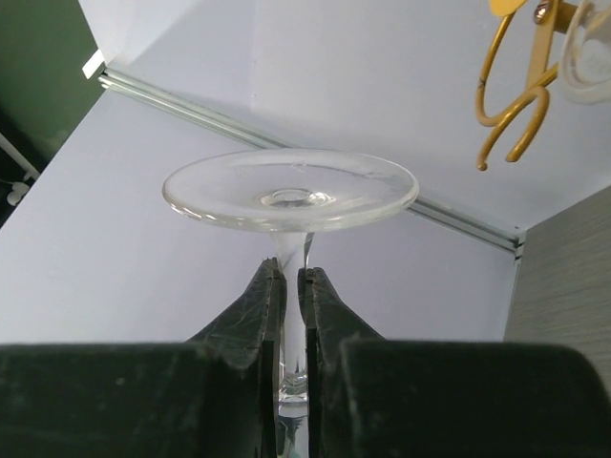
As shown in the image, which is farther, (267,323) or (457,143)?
(457,143)

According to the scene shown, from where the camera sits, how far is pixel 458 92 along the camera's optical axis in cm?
59.3

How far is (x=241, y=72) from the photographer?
728 millimetres

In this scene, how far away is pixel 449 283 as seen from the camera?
839mm

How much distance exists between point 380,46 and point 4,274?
2.414ft

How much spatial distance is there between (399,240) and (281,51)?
43.4cm

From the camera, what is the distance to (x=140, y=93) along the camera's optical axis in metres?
0.864

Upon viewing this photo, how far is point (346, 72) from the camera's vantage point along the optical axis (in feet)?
2.102

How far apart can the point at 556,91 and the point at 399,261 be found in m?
0.416

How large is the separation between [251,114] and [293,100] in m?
0.120

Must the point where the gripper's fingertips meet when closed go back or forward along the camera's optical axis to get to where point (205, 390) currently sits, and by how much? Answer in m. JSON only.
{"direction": "back", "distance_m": 0.110}

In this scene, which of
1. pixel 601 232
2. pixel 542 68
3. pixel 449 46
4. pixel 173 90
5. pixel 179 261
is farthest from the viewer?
pixel 173 90

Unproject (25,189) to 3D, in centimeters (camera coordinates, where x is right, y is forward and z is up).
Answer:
(-144.0, 209.3, 20.4)

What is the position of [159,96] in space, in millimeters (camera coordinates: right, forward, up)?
(-307, 866, 279)

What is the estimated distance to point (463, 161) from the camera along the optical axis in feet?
2.364

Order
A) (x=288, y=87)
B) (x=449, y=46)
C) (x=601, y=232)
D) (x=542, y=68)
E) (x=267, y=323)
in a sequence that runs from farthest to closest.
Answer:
(x=288, y=87) → (x=601, y=232) → (x=449, y=46) → (x=542, y=68) → (x=267, y=323)

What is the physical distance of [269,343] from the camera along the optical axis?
0.086 meters

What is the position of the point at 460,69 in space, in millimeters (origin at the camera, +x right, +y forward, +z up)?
(210, 558, 217)

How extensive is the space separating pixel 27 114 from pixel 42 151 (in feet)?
0.985

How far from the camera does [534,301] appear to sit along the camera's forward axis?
0.687m

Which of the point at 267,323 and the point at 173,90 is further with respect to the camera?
the point at 173,90

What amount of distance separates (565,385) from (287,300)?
9.6 cm

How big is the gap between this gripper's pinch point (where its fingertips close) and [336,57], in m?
0.548

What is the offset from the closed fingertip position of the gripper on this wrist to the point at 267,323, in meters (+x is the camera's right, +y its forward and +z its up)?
(-0.004, -0.057, -0.004)

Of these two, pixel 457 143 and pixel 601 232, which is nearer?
pixel 601 232

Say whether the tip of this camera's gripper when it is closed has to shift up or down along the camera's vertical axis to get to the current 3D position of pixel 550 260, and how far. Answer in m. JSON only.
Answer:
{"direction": "down", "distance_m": 0.036}

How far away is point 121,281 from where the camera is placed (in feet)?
2.451
